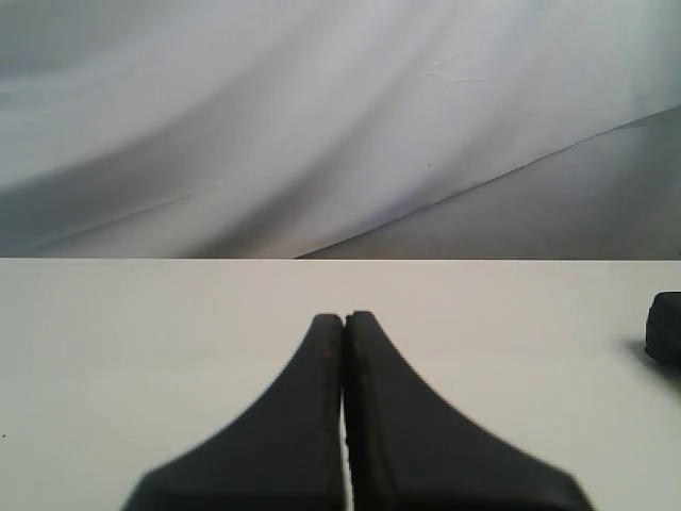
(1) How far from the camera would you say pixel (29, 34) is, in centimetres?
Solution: 86.2 centimetres
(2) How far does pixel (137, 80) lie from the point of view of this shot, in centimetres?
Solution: 87.8 centimetres
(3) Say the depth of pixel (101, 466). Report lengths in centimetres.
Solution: 38.4 centimetres
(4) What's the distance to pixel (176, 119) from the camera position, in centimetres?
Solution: 89.0 centimetres
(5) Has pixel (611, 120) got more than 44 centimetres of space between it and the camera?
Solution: yes
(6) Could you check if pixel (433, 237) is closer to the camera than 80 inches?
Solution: yes
